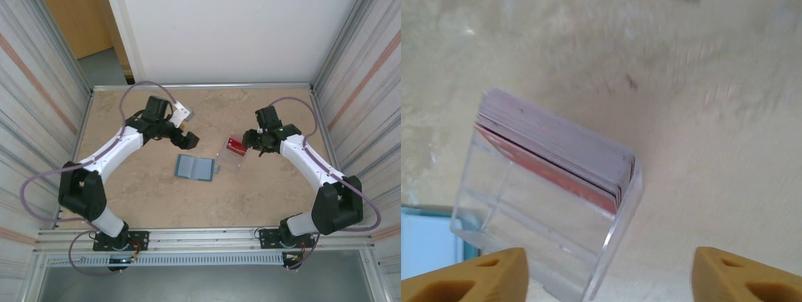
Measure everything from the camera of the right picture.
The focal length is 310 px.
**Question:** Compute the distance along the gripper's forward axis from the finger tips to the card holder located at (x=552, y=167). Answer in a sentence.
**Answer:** The approach depth from the fingertips to the card holder located at (x=552, y=167) is about 6 centimeters.

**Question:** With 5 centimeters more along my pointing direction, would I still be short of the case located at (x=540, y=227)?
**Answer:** yes

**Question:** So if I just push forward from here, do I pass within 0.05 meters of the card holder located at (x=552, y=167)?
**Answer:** yes

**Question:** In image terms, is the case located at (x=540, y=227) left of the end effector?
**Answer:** yes

